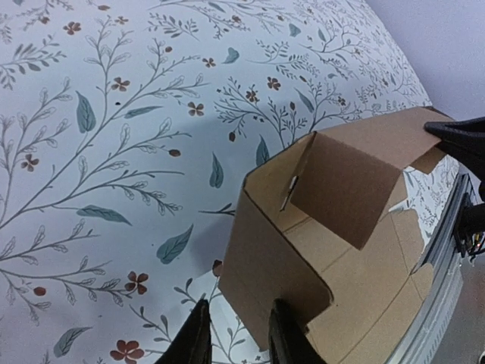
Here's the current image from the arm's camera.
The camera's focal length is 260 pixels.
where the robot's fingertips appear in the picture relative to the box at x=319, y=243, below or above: below
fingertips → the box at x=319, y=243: 13.3 centimetres
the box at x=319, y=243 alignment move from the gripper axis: 6.6 centimetres right; 5.0 centimetres down
